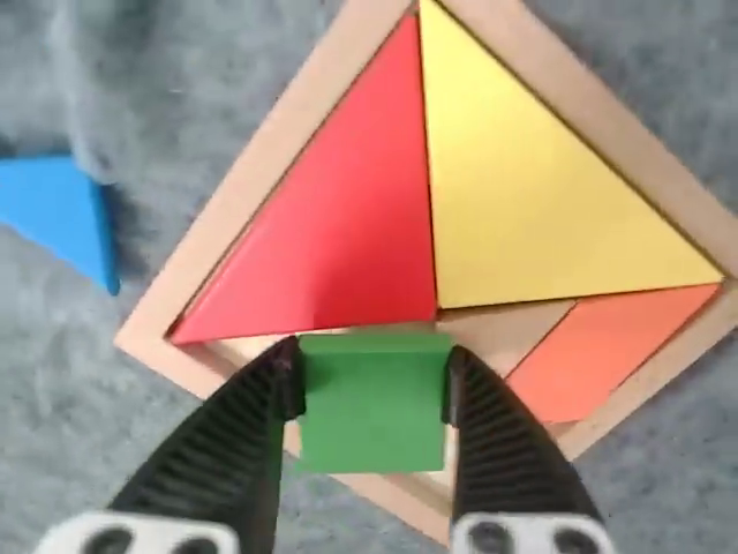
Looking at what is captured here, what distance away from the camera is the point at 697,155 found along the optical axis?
123 mm

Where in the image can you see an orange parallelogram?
(600, 346)

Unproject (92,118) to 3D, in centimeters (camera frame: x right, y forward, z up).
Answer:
(-6.2, 11.2, 3.4)

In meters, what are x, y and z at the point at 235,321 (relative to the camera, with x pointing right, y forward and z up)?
(-0.037, 0.131, -0.011)

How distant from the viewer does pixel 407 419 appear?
125 mm

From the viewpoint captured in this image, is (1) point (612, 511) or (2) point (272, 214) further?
(1) point (612, 511)

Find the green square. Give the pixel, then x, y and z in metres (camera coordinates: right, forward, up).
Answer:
[371, 416], at (-0.002, 0.125, -0.033)

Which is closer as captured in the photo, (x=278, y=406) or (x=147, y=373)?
(x=278, y=406)

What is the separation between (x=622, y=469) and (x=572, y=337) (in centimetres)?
5.6

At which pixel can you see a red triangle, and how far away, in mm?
(345,242), 122 mm

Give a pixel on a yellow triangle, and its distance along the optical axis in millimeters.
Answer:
[531,196], 116 millimeters

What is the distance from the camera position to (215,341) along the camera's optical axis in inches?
5.58

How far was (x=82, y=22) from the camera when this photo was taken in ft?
0.362

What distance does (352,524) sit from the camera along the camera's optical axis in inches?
6.73

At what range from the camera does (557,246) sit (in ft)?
0.396

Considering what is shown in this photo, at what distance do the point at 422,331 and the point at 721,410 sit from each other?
92 mm

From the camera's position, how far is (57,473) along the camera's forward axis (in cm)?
16.4

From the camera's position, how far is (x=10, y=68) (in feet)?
0.385

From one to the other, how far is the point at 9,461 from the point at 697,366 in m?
0.207

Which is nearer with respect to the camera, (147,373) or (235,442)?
(235,442)

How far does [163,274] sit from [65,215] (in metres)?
0.025
